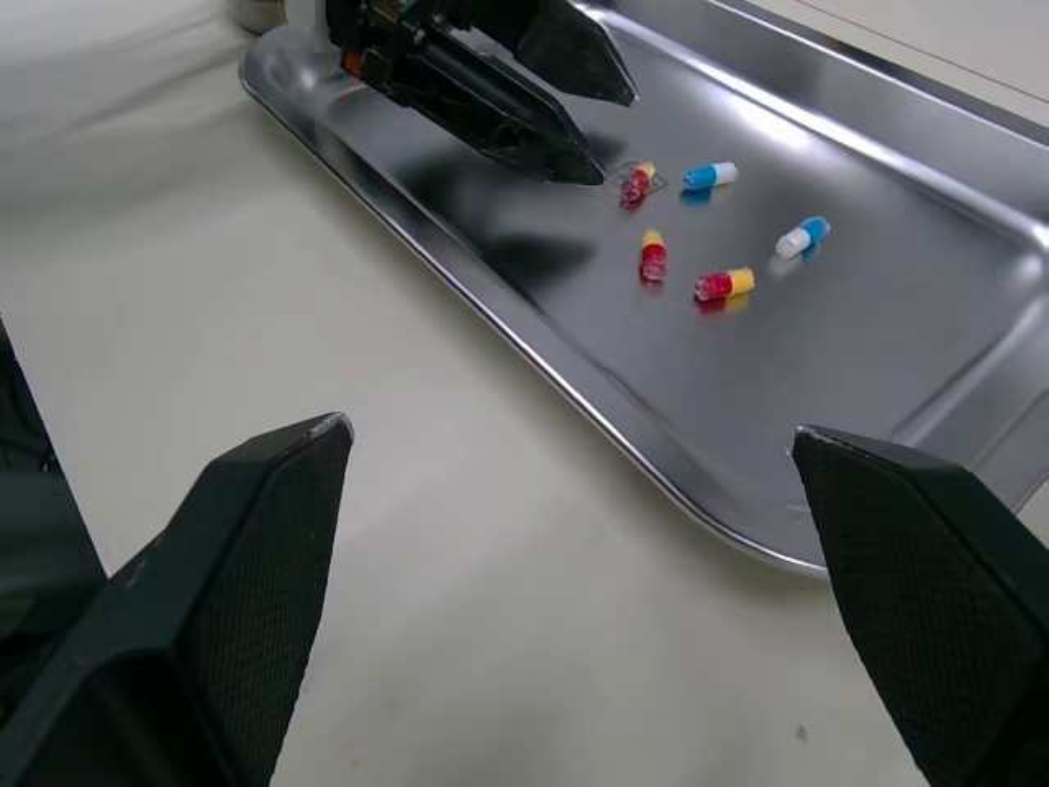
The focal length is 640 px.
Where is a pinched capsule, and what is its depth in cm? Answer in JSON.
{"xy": [730, 282], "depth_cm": 20.1}
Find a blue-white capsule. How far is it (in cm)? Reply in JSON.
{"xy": [708, 176], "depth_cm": 23.5}
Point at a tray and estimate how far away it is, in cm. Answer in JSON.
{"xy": [905, 335], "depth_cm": 19.8}
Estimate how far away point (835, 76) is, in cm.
25.9
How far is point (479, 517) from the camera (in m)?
0.160
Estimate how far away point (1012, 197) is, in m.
0.226
